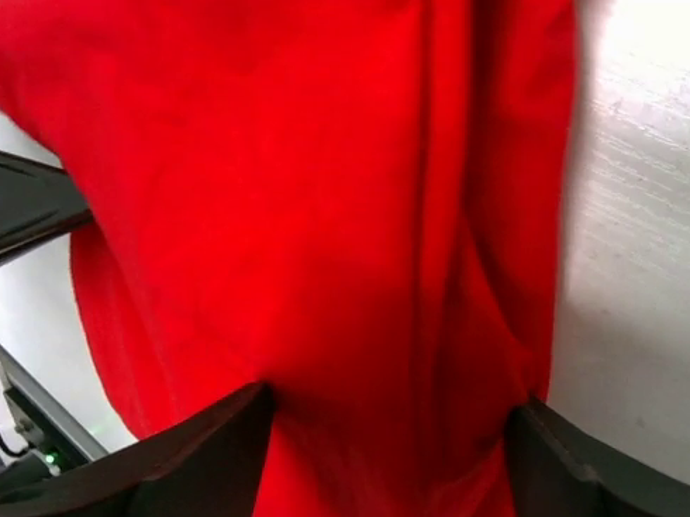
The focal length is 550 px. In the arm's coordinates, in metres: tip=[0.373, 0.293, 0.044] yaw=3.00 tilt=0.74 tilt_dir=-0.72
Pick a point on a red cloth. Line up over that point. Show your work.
Red cloth: at (318, 176)
Spot straight below the gripper: (385, 402)
Offset right in the image: about -0.008 m
Offset up in the image: about 0.062 m
Image right, in the arm's axes = (cos(yaw), sin(yaw)) = (cos(3.00), sin(3.00)) = (-0.990, 0.141)
Image up, in the arm's axes = (-sin(yaw), cos(yaw)) = (-0.141, -0.990)
Move = offset right * image right + offset up * image up = -0.008 * (-0.990, 0.141) + 0.062 * (-0.141, -0.990) = (-0.001, -0.063) m
Target = tip + move = (0.373, 0.293) + (-0.001, -0.063) = (0.372, 0.230) m
Distance to move = sqrt((-0.001)^2 + (-0.063)^2) = 0.063 m
Lined up before moving (within 0.02 m)? 0.063 >= 0.02, so no
